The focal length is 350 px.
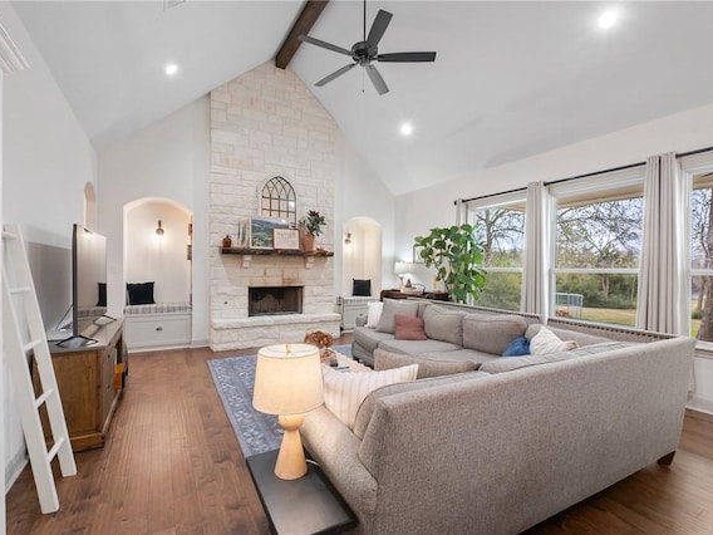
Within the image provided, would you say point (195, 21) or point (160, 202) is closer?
point (195, 21)

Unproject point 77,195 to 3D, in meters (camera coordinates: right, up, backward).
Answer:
(-2.99, 0.77, -3.63)

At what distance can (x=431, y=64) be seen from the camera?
169 inches

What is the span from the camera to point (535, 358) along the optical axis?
72.8 inches

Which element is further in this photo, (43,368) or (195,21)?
(195,21)

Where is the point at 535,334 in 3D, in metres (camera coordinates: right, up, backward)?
(1.51, -0.57, -3.01)

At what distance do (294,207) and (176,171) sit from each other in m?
1.88

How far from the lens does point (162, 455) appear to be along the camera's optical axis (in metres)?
2.36

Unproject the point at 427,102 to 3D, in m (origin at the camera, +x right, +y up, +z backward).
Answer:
(0.97, 2.27, -4.85)

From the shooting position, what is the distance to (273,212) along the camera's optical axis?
5.85 m

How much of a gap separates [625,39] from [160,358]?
614 centimetres

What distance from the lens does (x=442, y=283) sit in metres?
6.22

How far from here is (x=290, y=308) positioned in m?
6.17

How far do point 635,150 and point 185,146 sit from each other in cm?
577

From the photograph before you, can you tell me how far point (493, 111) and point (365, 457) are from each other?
14.7ft

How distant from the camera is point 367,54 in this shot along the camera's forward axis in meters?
3.25

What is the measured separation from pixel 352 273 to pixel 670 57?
572 centimetres

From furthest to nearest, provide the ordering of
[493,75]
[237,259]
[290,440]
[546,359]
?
[237,259]
[493,75]
[546,359]
[290,440]

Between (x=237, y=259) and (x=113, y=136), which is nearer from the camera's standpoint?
(x=113, y=136)

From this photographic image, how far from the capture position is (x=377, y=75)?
356 cm

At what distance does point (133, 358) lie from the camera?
460cm

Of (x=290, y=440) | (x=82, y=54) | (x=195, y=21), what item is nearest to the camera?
(x=290, y=440)

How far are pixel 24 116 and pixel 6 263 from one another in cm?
101
